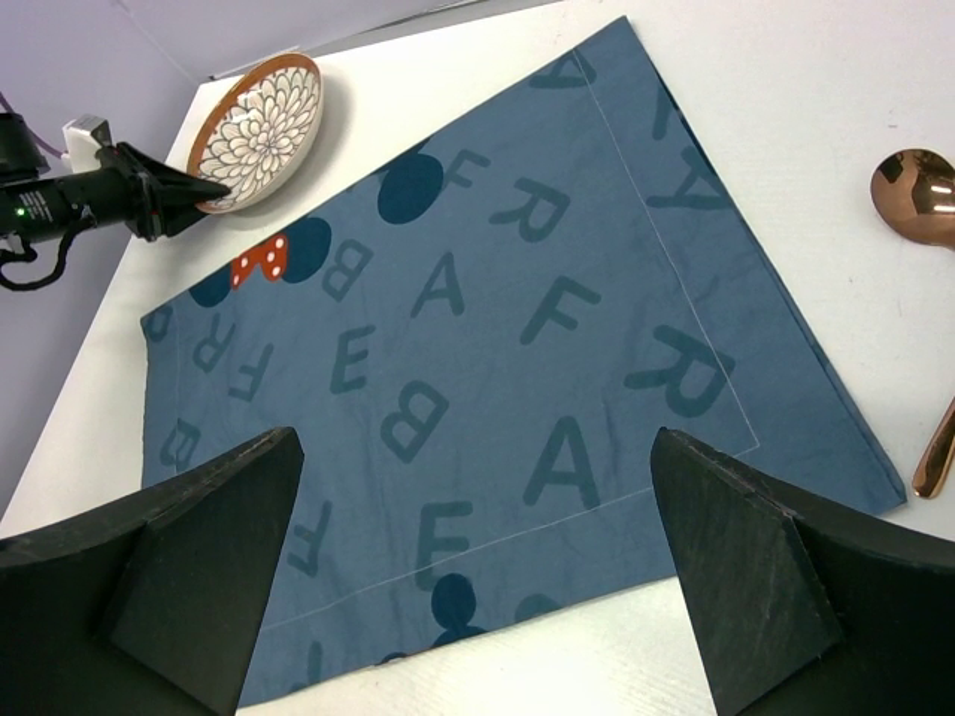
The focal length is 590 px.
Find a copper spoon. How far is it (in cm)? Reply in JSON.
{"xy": [925, 196], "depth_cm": 30.5}
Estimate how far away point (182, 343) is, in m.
0.62
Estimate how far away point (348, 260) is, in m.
0.54
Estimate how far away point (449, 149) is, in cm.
52.3
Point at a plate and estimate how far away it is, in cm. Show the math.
Position in the image: (261, 133)
Edge pixels: (218, 180), (318, 67)
Span in pixels = √((318 - 218)² + (180 - 67)²) = 151 px
True span ≈ 17.6 cm
Distance from the camera = focal length × true span / span in pixels = 590 × 17.6 / 151 = 68.8 cm
